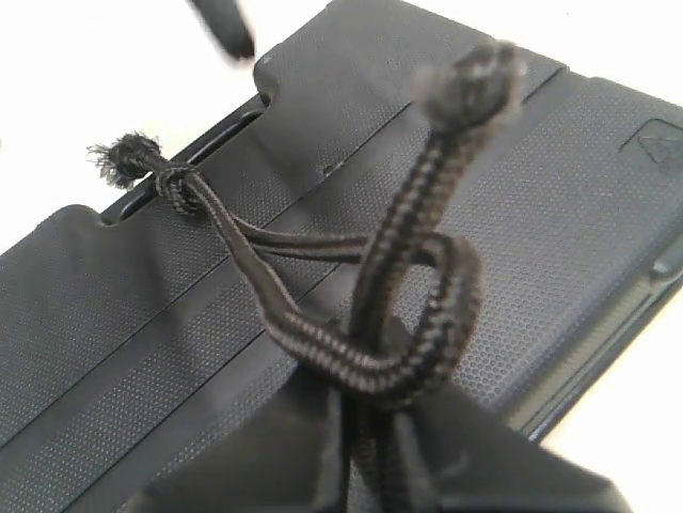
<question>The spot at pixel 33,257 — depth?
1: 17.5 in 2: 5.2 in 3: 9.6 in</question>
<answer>3</answer>
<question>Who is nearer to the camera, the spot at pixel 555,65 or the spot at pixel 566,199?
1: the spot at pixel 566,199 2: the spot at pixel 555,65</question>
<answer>1</answer>
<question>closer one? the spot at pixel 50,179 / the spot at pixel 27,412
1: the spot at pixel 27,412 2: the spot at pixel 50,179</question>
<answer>1</answer>
